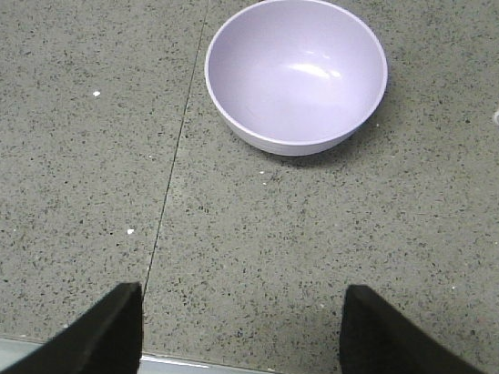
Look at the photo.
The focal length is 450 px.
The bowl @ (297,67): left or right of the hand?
The answer is right.
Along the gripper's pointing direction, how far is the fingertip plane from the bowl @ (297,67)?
294 mm.
